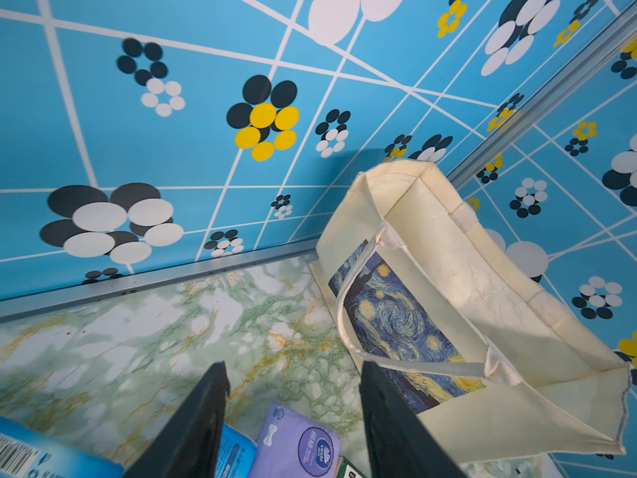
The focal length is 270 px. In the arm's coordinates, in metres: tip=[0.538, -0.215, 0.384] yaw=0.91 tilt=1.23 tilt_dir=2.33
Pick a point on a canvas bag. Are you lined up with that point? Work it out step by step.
Canvas bag: at (545, 400)
Going straight down, the gripper lands at: (183, 451)
Error right in the picture ≈ 0.324 m
Error up in the picture ≈ 0.030 m
Picture right, in the arm's axes = (cos(yaw), sin(yaw)) = (cos(0.91), sin(0.91)) = (0.614, 0.790)
Picture up, in the arm's axes = (-sin(yaw), cos(yaw)) = (-0.790, 0.614)
Move = error right × picture right + error up × picture up = 0.324 × (0.614, 0.790) + 0.030 × (-0.790, 0.614) = (0.175, 0.274) m
Goal = tip + move = (0.538, -0.215) + (0.175, 0.274) = (0.713, 0.059) m
Distance to move = √(0.175² + 0.274²) = 0.325 m
Lined up (within 0.02 m)? 0.325 ≥ 0.02, so no
